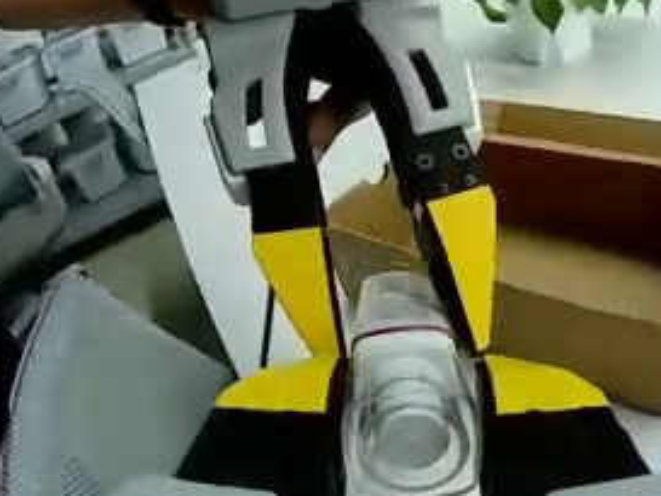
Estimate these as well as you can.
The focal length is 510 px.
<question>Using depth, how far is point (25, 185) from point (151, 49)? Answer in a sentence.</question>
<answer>The Euclidean distance from point (25, 185) to point (151, 49) measures 0.88 metres.</answer>
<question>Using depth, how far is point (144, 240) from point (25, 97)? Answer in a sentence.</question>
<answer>The Euclidean distance from point (144, 240) to point (25, 97) measures 0.88 metres.</answer>
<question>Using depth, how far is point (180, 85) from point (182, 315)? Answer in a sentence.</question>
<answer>The Euclidean distance from point (180, 85) to point (182, 315) measures 0.82 metres.</answer>
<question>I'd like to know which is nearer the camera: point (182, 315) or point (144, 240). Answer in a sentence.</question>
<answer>Out of point (182, 315) and point (144, 240), closest to the camera is point (182, 315).</answer>
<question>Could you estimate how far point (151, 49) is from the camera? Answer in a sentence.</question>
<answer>The camera is separated from point (151, 49) by 2.18 metres.</answer>
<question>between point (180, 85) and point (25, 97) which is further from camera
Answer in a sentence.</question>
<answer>Of point (180, 85) and point (25, 97), the more distant from the viewpoint is point (25, 97).</answer>
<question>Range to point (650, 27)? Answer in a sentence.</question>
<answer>The distance from the camera to point (650, 27) is 0.73 metres.</answer>
